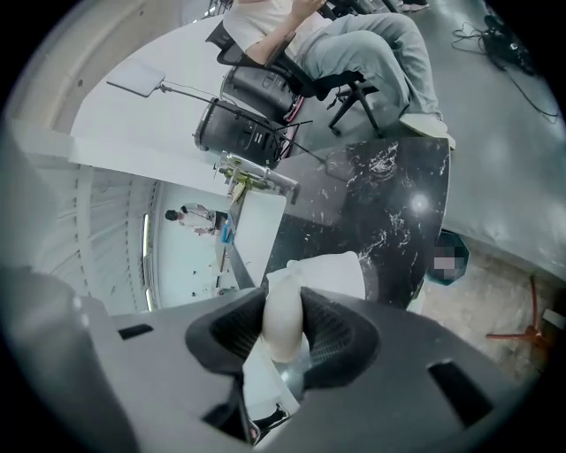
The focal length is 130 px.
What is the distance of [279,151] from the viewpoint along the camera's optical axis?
1.477m

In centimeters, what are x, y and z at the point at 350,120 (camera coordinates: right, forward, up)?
(53.9, 82.1, 81.7)

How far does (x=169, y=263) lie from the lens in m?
3.689

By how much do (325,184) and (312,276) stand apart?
17.7 cm

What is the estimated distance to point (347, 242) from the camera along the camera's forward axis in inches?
7.29

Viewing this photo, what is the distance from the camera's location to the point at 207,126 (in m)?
1.103

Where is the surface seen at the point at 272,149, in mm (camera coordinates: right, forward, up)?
(-114, 1515, 922)

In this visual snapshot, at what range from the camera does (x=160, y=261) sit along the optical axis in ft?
11.606

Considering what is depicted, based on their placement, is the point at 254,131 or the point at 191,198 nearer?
the point at 254,131

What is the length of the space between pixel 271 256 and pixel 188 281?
5.386m

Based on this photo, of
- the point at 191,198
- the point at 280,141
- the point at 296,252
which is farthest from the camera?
the point at 191,198

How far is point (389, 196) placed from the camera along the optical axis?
0.469 ft

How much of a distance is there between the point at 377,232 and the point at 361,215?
34 mm

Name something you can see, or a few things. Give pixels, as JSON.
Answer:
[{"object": "chair", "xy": [328, 83]}]

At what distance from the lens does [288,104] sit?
1.461 meters

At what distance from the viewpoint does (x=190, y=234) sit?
396.3 cm

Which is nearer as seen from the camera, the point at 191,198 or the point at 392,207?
the point at 392,207

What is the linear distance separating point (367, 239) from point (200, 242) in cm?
498.3
